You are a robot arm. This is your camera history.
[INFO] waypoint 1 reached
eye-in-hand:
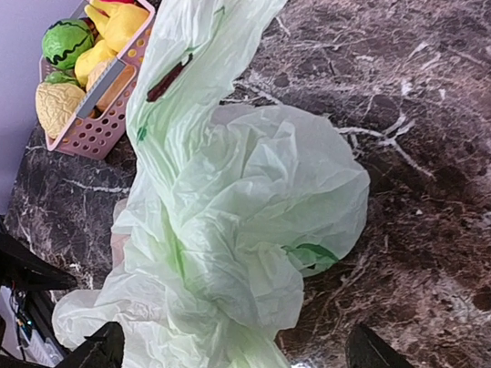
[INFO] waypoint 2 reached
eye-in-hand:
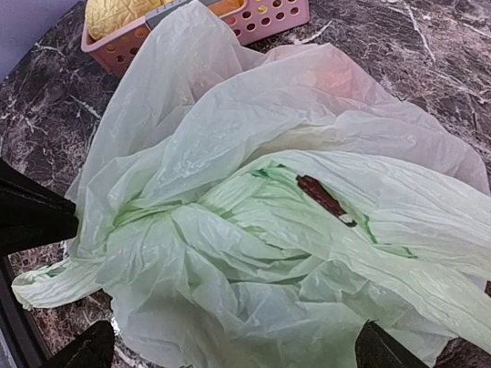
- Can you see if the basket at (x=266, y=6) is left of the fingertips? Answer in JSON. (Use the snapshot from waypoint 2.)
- {"answer": false}
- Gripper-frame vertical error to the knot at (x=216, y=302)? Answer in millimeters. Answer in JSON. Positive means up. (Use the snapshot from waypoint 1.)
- {"up_mm": 2}
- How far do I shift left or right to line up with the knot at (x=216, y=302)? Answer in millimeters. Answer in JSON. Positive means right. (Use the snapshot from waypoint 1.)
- {"right_mm": -7}
